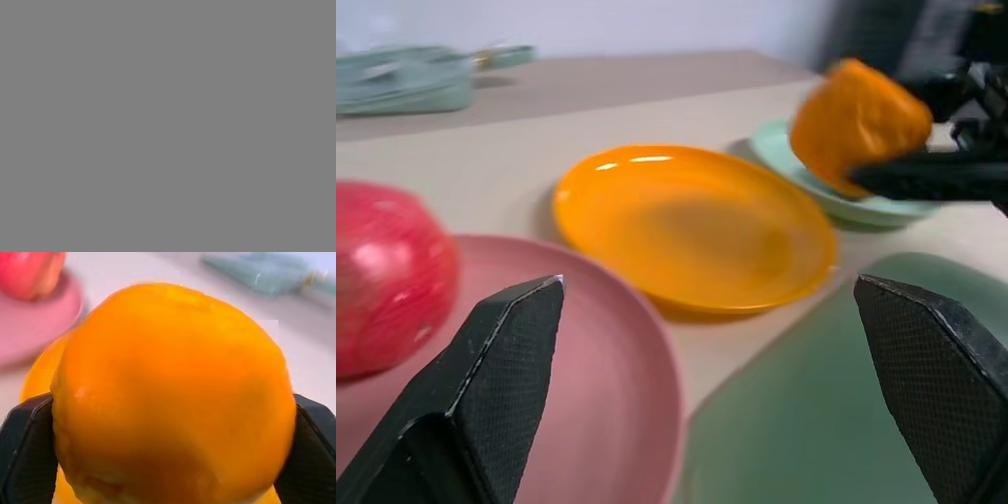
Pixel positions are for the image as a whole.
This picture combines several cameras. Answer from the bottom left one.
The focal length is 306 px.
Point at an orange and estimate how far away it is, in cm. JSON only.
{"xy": [173, 408], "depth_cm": 6.4}
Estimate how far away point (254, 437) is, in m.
0.066
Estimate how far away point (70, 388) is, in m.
0.070
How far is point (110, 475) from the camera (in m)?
0.067
